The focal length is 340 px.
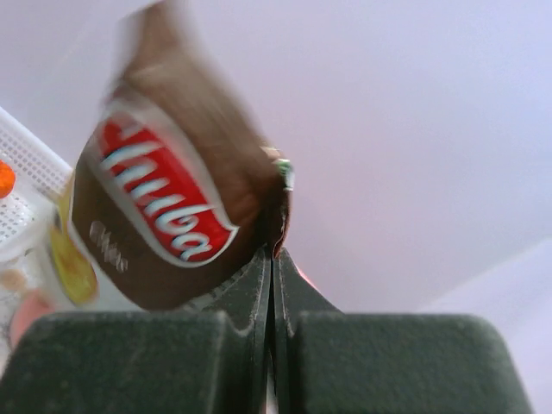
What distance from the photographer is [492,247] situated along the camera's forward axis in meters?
0.612

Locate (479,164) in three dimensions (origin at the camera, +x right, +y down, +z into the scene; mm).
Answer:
(341, -78, 564)

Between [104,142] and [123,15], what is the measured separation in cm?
59.3

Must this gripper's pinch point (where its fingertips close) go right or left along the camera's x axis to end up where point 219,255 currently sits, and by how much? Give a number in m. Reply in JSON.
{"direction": "left", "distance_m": 0.022}

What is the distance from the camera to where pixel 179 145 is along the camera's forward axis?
120 mm

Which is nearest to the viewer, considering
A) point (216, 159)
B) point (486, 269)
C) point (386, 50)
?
point (216, 159)

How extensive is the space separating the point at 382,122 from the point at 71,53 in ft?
1.909

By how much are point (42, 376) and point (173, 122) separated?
10.0cm

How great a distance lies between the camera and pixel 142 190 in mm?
130

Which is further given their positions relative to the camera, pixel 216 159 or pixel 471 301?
pixel 471 301

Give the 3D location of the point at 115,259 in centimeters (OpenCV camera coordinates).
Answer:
(-7.3, 2.2, 15.2)

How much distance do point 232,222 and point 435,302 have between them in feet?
2.141

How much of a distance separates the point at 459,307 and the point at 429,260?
0.122 m

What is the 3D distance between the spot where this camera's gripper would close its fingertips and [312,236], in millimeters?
517

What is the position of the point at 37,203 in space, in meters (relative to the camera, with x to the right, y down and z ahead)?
(-0.475, -0.015, 0.666)

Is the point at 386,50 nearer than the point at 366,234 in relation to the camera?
Yes

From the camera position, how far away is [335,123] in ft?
1.887

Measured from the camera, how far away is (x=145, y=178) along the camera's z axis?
127mm

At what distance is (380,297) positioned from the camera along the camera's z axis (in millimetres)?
682

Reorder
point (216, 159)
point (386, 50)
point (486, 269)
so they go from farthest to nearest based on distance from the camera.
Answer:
point (486, 269), point (386, 50), point (216, 159)

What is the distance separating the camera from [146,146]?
12.2cm

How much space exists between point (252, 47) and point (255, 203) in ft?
1.629

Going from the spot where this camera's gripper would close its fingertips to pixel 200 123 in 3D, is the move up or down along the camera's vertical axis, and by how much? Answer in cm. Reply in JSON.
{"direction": "up", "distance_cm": 5.0}

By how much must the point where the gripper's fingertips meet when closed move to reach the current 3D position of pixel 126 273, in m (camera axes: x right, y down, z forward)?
(-0.067, 0.010, 0.005)

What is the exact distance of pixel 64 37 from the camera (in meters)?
0.617

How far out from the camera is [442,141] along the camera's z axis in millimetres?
560

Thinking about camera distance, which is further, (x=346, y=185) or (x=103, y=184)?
(x=346, y=185)
